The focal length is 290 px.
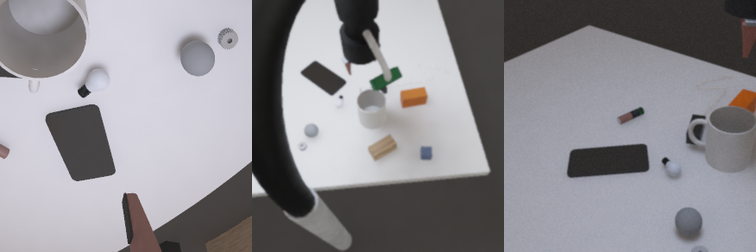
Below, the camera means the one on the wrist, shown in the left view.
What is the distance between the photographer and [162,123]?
0.434m

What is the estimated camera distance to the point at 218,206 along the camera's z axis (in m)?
2.309

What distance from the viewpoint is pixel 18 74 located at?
234 millimetres

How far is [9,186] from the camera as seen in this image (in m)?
0.497

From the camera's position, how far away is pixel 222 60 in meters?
0.370

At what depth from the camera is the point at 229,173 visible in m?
0.566

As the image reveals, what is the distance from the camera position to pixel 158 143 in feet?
1.526
